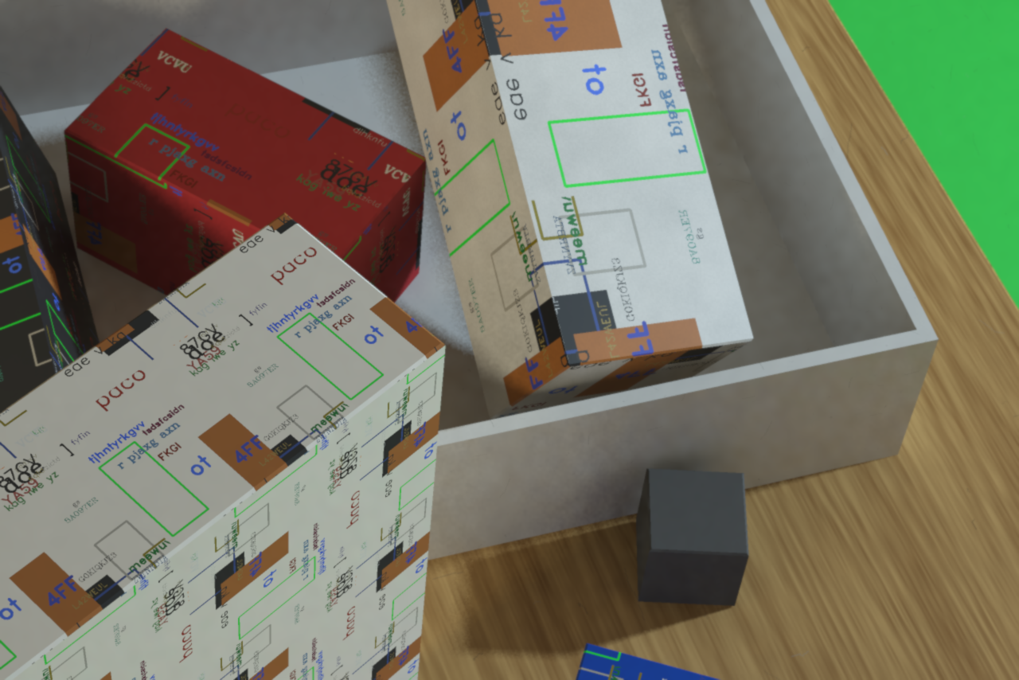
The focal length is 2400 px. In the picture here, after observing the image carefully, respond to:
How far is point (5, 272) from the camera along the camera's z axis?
851mm

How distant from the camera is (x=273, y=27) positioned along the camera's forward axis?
1018mm

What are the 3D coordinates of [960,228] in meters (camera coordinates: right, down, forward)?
(0.191, -0.047, 1.018)

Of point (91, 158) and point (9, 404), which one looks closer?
point (9, 404)

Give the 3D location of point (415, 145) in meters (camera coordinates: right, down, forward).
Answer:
(-0.040, -0.083, 1.020)

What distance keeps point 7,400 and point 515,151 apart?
0.198 metres

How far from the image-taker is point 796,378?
87.6 centimetres

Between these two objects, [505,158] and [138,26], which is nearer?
[505,158]

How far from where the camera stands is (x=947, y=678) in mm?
884

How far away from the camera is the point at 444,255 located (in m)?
0.984

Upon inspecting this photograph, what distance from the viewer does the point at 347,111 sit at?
40.52 inches

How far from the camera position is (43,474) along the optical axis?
553 millimetres

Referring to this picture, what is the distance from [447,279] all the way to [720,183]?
0.425ft

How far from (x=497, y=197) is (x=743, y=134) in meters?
0.188

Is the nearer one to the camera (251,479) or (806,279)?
(251,479)

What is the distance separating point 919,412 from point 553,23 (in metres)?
0.221

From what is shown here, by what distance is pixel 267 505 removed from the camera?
56.5 cm
